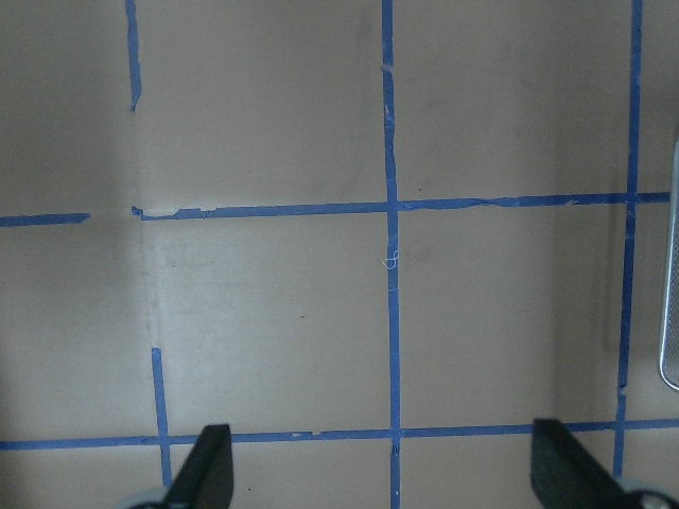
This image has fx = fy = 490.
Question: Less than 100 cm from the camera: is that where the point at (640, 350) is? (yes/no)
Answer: Yes

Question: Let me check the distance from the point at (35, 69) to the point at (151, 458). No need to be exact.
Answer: About 41 cm, straight-line.

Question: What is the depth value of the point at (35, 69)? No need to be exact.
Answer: About 47 cm.

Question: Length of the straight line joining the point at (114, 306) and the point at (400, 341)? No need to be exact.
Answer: I'd say 30 cm.

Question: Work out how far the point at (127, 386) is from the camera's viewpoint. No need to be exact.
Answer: It's 51 cm away.

